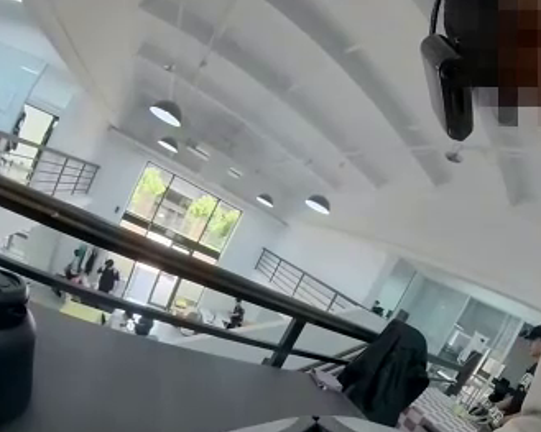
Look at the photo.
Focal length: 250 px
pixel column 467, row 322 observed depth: 3.34 meters
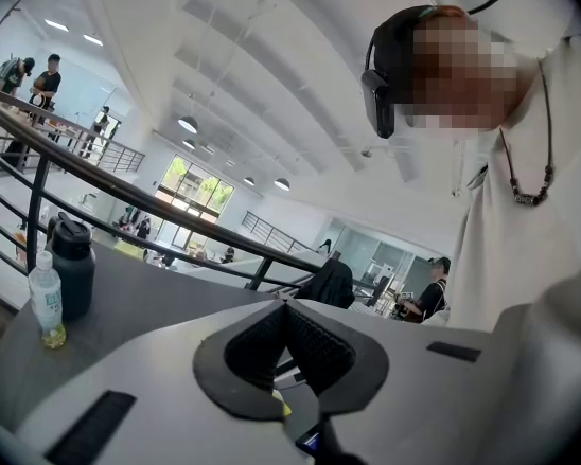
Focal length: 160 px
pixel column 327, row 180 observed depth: 4.98 meters
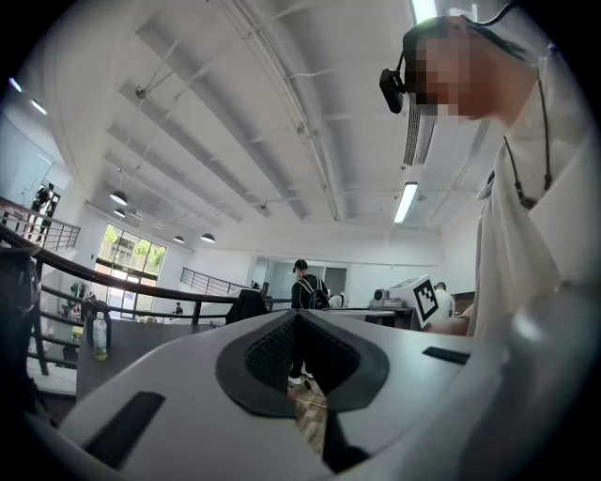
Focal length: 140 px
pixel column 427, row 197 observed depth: 2.29 meters
